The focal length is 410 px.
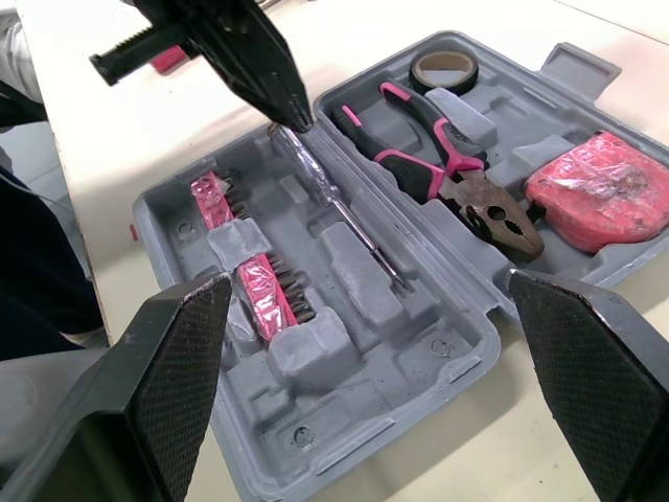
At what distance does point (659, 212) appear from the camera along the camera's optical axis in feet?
0.572

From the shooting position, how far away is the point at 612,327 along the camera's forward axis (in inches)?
2.57

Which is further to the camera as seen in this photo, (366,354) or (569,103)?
(569,103)

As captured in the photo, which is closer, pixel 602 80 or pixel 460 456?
pixel 460 456

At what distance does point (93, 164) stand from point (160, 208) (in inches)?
4.22

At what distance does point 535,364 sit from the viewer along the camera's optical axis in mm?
90

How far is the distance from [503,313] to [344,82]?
0.180 m

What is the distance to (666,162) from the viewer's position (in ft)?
0.624

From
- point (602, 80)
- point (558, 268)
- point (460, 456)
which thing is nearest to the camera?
point (460, 456)

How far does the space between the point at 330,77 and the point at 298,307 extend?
0.190 metres

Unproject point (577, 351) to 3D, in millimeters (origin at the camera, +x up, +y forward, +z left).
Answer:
(-18, 73, -44)

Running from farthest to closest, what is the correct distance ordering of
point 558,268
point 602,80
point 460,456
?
point 602,80 → point 558,268 → point 460,456

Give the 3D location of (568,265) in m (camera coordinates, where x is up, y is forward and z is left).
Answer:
(-0.005, 0.183, -0.106)

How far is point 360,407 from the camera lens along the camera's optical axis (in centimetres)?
17.0

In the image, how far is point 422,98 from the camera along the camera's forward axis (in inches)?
9.84

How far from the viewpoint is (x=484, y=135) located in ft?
0.745

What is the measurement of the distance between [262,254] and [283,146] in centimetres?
8.2

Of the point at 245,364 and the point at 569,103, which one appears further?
the point at 569,103

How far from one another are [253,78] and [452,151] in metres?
0.109

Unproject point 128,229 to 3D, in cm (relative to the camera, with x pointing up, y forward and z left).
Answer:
(1.6, 26.5, 13.4)

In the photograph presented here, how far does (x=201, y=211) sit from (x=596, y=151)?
212mm

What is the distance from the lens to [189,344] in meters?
0.072

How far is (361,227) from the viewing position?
21.2 centimetres
